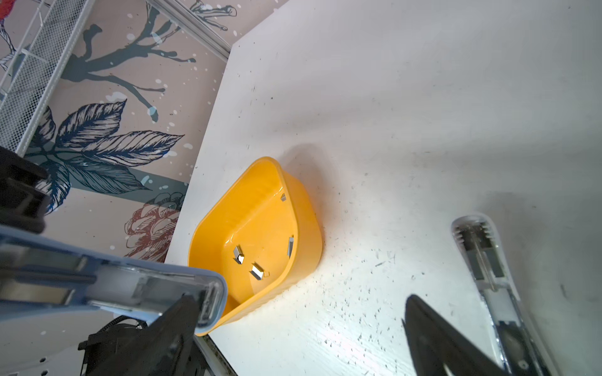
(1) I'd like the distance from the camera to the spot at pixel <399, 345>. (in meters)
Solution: Around 0.188 meters
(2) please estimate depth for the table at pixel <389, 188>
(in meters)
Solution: Around 0.232 meters
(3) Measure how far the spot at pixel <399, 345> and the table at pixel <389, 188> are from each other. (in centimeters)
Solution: Around 13.8 centimeters
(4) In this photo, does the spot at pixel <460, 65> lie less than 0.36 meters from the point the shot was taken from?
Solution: Yes
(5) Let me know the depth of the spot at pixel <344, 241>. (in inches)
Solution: Around 9.8 inches
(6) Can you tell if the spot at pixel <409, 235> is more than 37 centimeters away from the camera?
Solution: No
